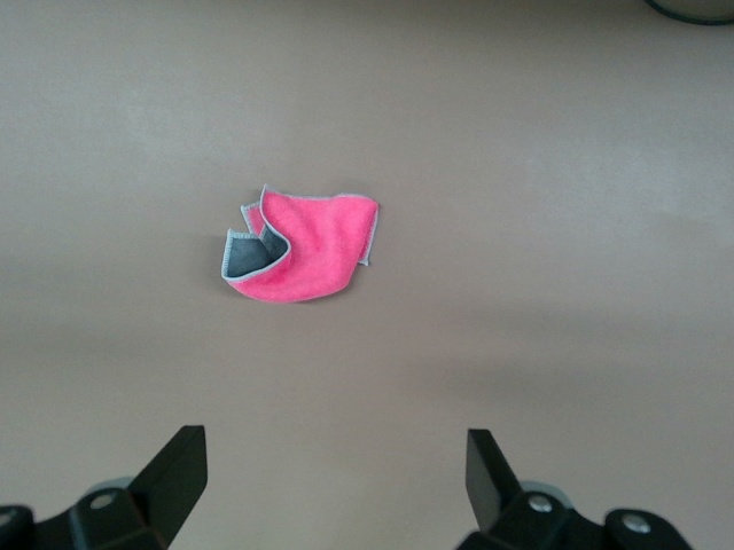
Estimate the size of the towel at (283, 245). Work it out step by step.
Real size ≈ 17.5 cm
Endpoints: (226, 241), (370, 253)
Apparent size = √((370 - 226)² + (253 - 241)²) = 144 px
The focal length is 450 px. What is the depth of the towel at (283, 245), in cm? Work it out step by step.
Distance = focal length × real size / apparent size = 450 × 17.5 / 144 = 54.7 cm
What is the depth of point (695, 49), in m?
0.524
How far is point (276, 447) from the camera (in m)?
0.596
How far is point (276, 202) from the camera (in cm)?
53.7
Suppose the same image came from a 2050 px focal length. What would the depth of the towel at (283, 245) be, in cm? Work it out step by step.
Distance = focal length × real size / apparent size = 2050 × 17.5 / 144 = 249.1 cm
